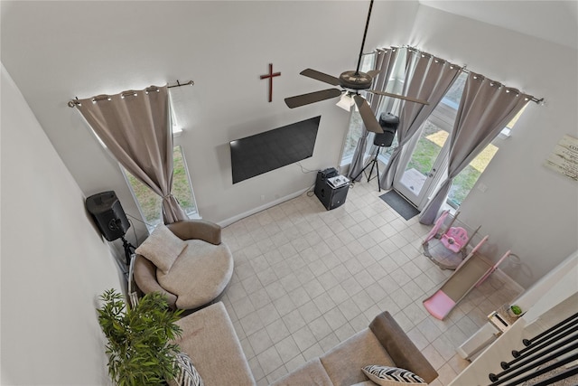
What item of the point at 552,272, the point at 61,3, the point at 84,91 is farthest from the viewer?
the point at 552,272

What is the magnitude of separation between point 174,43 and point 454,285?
15.7 ft

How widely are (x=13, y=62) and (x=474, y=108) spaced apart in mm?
5058

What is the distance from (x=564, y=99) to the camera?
3205mm

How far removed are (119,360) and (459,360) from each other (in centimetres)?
379

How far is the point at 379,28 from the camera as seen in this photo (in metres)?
4.17

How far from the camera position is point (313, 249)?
4.73 metres

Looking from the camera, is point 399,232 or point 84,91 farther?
point 399,232

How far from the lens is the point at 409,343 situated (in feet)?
10.0

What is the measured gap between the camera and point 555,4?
8.79 ft

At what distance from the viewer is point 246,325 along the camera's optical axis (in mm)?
3811

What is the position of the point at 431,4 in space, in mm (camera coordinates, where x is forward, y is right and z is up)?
(4102, 2025, 2674)

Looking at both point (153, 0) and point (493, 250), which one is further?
point (493, 250)

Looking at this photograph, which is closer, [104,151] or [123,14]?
[123,14]

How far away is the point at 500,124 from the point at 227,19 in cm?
358

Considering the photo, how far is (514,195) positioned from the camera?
3.97m

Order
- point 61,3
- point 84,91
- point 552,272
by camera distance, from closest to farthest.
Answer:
point 61,3 → point 84,91 → point 552,272

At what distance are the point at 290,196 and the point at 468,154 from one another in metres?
2.96

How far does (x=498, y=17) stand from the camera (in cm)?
338

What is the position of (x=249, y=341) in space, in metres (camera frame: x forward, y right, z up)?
(3.68, -0.50, -1.89)

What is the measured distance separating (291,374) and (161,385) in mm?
1254

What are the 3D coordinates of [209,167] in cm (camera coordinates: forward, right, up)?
(409, -112, 36)

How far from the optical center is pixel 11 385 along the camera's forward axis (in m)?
1.05
